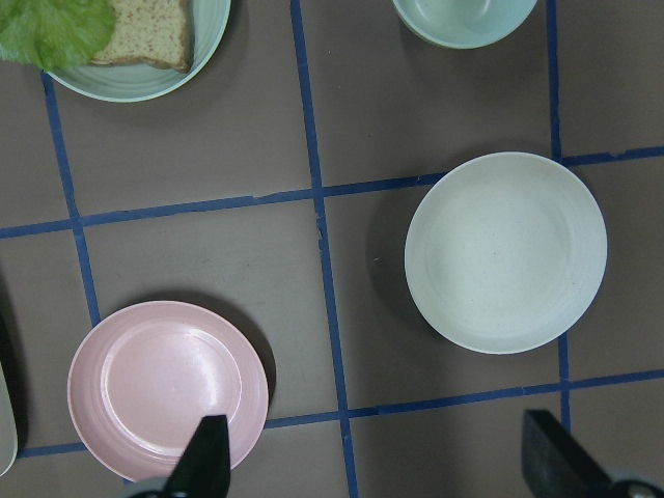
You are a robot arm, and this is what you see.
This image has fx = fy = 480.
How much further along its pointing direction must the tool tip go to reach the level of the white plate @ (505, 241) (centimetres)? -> 33.8
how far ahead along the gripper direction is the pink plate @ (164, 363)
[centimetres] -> 33.3
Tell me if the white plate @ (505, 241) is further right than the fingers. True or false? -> True.
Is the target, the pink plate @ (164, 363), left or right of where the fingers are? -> left
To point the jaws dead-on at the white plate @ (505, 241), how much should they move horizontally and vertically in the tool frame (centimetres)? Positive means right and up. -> (15.9, 3.0)
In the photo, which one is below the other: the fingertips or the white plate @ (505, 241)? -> The fingertips.
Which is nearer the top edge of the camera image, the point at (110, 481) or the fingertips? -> The fingertips.
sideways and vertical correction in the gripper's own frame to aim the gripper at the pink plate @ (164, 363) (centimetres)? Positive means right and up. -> (-19.3, -9.9)
